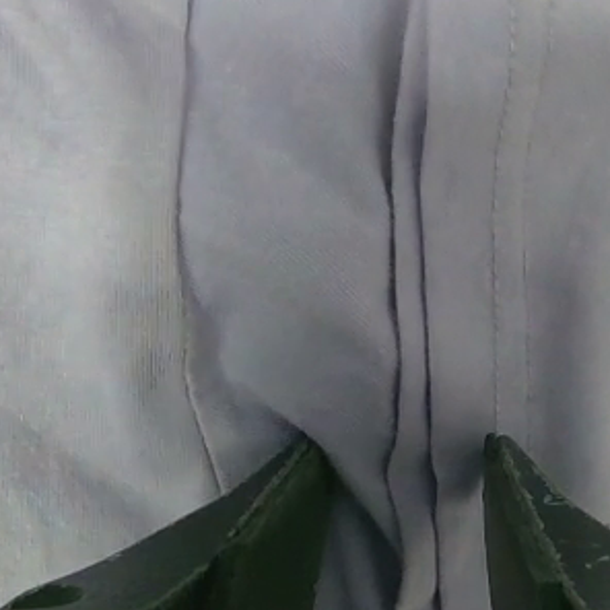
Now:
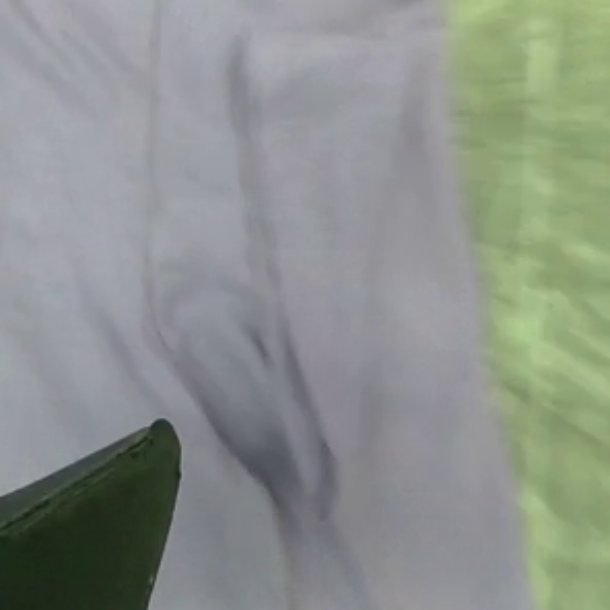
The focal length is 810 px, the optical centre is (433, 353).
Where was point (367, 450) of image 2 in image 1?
out of view
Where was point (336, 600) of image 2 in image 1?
out of view
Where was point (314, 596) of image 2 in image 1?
out of view
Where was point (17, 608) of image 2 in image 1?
on the gripper
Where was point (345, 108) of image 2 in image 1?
out of view
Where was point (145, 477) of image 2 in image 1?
on the gripper
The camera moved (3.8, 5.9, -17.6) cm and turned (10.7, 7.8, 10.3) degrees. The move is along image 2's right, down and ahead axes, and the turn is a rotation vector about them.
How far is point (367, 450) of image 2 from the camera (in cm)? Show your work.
Match in image 1: out of view, so can't triangulate
Depth by eye ≈ 34.3 cm
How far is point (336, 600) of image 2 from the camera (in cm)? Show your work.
Match in image 1: out of view, so can't triangulate
Depth by eye ≈ 33.8 cm
